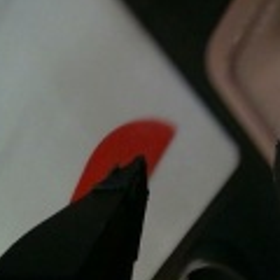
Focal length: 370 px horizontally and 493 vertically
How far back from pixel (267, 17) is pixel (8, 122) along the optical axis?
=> 5.9 centimetres.
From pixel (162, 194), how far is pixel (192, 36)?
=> 8.0 centimetres.
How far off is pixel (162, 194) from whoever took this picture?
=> 24.6 centimetres.
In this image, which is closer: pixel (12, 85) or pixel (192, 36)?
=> Pixel (192, 36).
